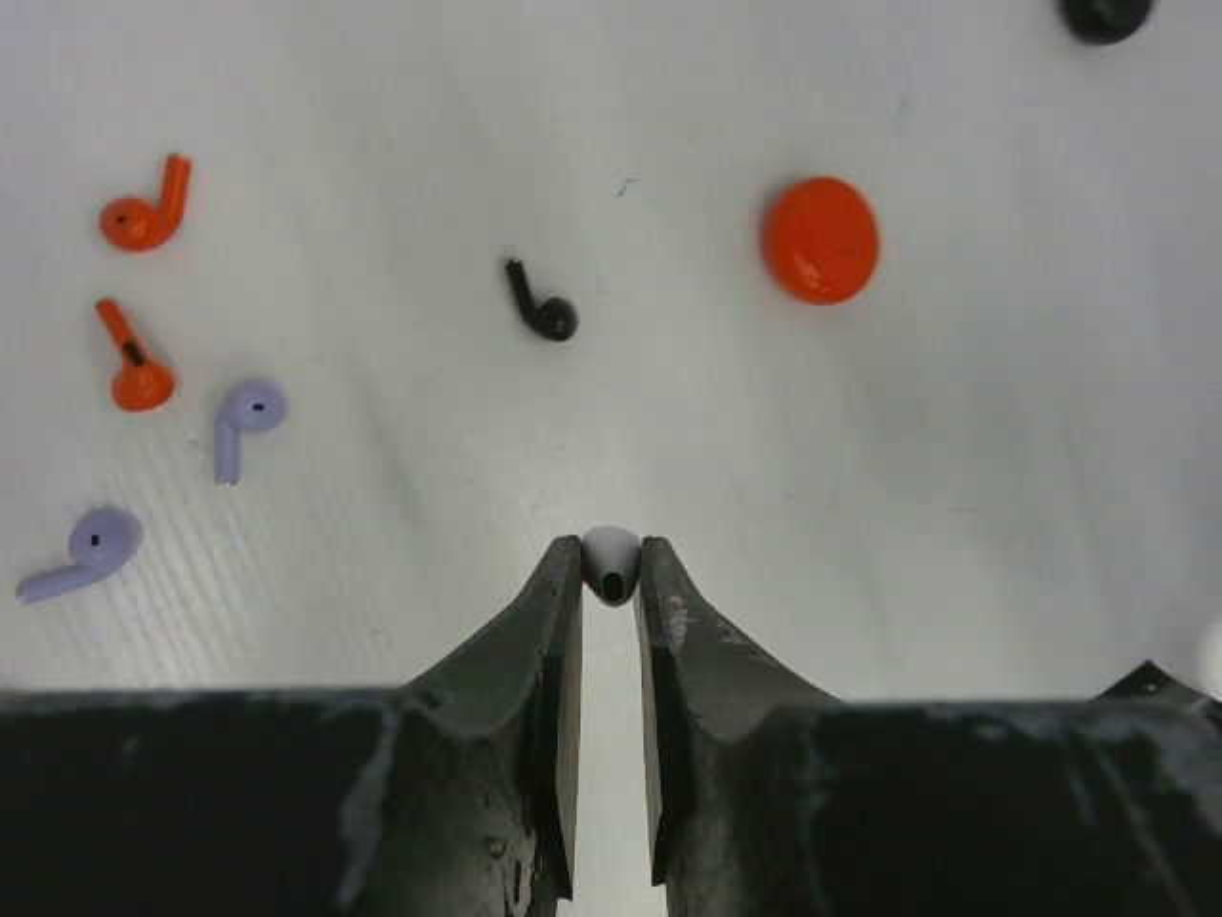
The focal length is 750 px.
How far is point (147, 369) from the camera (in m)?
0.21
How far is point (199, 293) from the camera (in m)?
0.22
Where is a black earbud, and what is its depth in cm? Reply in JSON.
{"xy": [554, 319], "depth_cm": 25.7}
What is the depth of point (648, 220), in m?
0.28
